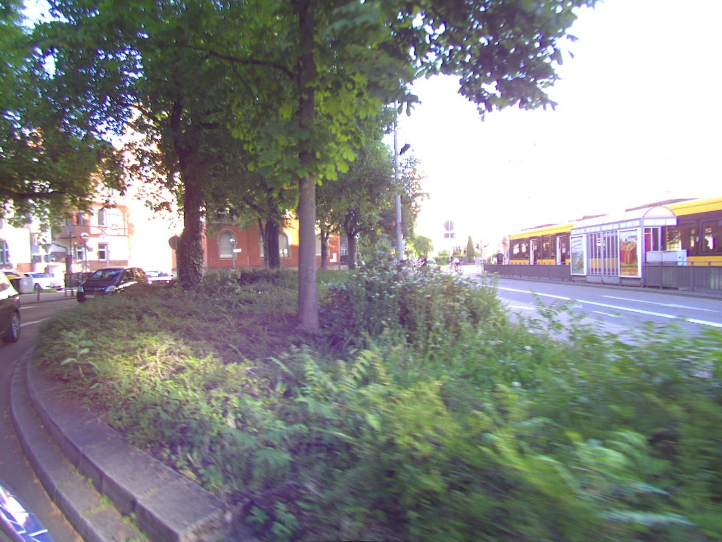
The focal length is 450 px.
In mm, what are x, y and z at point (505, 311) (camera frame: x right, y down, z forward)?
(2289, 623, 7153)

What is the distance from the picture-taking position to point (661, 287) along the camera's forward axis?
16.0 metres

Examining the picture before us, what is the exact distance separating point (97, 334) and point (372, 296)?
3.60 metres

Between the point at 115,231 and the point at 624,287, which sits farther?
the point at 115,231

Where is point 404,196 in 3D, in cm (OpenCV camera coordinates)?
(143, -239, 1488)

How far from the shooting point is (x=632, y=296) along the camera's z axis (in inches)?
555

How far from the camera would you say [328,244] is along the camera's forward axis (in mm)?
49468

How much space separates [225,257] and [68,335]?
37343 millimetres

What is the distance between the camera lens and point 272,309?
7191 mm

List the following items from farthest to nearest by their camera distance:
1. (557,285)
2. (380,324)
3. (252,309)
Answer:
(557,285)
(252,309)
(380,324)

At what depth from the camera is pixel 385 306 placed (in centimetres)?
596

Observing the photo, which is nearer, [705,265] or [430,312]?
[430,312]

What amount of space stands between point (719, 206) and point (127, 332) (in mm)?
18991

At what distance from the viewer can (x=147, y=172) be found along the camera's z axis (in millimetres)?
14677

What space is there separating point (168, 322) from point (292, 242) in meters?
41.6

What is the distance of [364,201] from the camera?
14134 millimetres

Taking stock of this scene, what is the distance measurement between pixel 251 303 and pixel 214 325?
1.77m

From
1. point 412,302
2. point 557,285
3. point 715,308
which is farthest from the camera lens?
point 557,285

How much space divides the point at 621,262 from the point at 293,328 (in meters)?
16.8

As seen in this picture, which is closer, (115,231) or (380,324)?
(380,324)

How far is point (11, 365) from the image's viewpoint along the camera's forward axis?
24.4ft

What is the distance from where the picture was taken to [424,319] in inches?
228

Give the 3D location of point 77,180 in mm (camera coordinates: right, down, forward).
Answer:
(-14540, -4496, 22970)
